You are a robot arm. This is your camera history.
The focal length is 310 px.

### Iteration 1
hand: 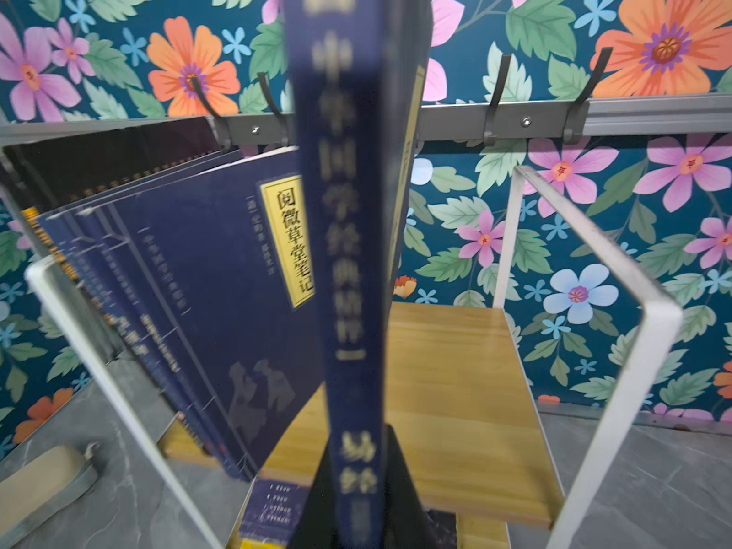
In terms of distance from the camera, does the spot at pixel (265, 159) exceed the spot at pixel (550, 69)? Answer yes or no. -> no

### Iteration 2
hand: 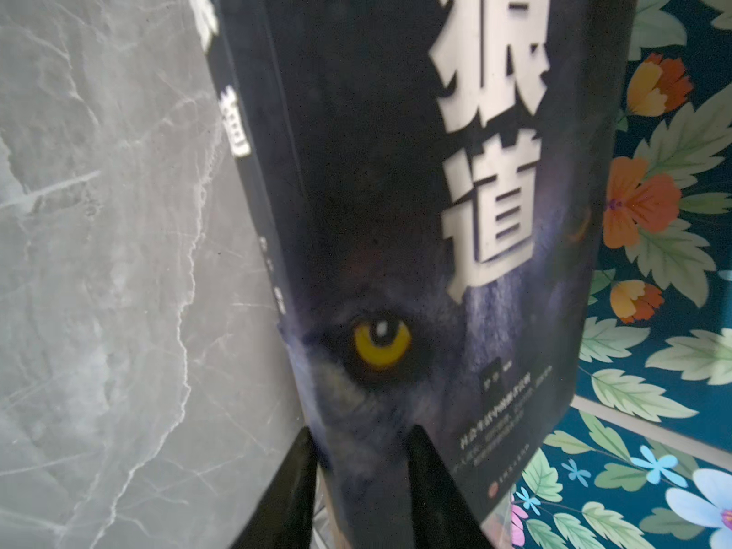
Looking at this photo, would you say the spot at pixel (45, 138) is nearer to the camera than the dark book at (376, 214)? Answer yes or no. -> no
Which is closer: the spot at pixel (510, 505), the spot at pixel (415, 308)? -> the spot at pixel (415, 308)
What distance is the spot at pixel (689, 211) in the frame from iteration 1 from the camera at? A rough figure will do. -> 36cm
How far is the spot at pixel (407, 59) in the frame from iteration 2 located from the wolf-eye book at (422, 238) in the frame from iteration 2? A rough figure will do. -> 4cm

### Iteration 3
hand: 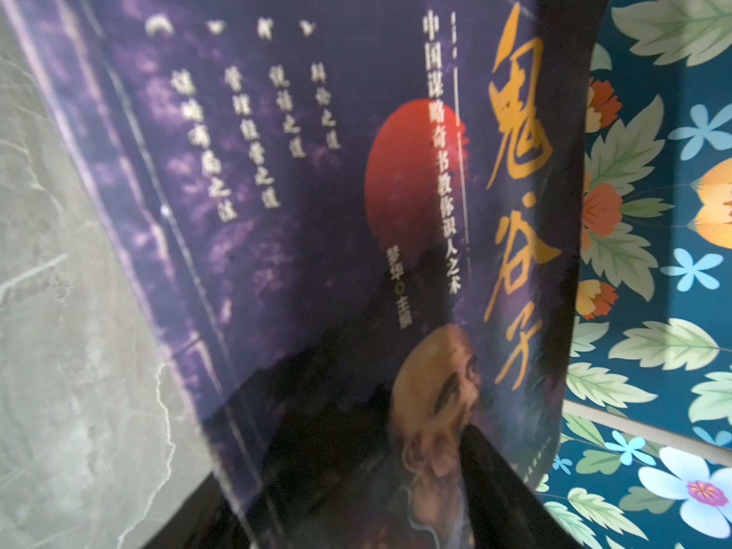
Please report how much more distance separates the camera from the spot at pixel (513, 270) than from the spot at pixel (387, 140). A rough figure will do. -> 5cm
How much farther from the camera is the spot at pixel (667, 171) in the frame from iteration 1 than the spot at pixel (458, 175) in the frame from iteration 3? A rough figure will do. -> 26cm
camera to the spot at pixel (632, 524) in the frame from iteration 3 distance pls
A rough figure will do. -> 35cm
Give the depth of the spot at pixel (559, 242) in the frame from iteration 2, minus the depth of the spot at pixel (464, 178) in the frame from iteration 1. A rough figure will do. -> -25cm
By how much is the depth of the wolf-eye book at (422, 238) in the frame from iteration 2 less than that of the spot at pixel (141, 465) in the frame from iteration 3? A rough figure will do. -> 5cm
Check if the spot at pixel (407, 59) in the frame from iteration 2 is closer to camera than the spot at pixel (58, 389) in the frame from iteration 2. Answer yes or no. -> yes
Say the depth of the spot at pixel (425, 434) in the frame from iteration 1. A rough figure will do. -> 24cm
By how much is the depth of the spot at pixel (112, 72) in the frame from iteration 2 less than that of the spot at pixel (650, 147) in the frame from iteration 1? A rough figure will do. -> 23cm
